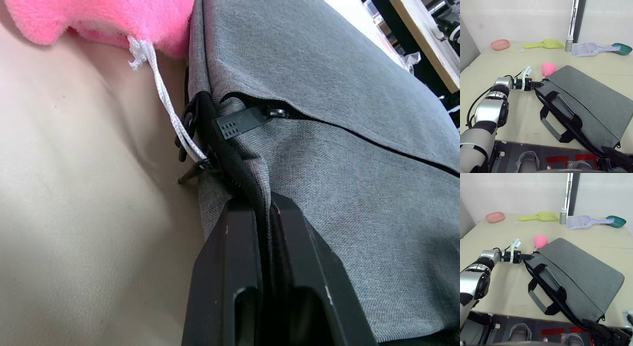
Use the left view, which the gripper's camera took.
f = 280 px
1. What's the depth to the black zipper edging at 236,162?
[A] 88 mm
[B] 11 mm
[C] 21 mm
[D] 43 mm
[A] 88 mm
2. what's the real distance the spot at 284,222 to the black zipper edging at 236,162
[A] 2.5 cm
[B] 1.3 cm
[A] 2.5 cm
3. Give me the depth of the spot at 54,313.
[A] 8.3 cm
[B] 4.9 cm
[A] 8.3 cm
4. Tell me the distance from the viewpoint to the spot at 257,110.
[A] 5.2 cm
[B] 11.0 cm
[B] 11.0 cm
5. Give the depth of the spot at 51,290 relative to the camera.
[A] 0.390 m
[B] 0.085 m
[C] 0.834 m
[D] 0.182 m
[B] 0.085 m
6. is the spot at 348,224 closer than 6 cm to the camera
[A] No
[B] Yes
[A] No
